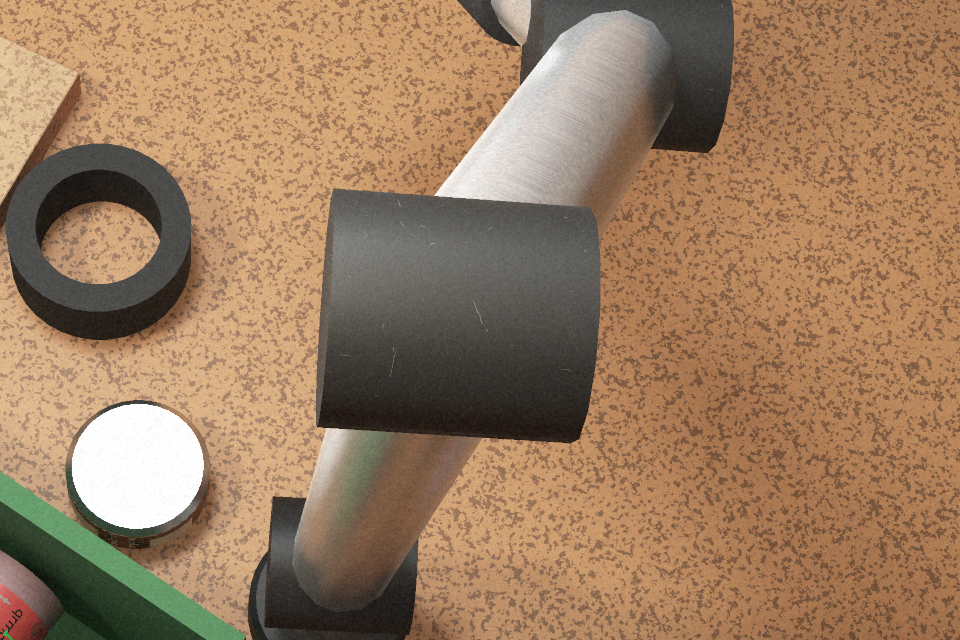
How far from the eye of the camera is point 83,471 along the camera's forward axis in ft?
4.333

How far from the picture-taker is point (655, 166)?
1.480 meters

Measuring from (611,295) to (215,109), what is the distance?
0.283 metres

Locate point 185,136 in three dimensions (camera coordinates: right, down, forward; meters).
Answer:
(-0.190, -0.118, 1.445)

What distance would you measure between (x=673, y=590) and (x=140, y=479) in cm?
33.1

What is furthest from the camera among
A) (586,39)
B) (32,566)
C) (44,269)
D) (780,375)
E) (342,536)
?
(780,375)

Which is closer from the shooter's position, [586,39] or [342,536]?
[586,39]

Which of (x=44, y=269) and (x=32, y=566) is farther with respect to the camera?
(x=44, y=269)

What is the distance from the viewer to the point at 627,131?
82.7cm

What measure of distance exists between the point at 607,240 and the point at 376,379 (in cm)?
80.8

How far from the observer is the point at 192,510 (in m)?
1.324

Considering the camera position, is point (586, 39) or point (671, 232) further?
point (671, 232)

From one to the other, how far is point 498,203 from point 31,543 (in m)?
0.604

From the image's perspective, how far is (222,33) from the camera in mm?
1475

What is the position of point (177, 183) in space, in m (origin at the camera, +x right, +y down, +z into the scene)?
(-0.186, -0.084, 1.380)

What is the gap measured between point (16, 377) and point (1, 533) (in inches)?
6.23

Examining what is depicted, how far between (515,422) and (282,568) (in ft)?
1.808

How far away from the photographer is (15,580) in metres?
1.216

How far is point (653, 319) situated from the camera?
144.0 cm

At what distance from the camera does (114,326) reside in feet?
4.496

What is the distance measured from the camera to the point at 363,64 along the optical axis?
4.855 ft

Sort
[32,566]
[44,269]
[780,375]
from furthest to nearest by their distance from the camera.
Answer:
[780,375]
[44,269]
[32,566]

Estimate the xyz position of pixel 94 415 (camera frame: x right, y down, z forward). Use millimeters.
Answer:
(-230, 57, 1337)
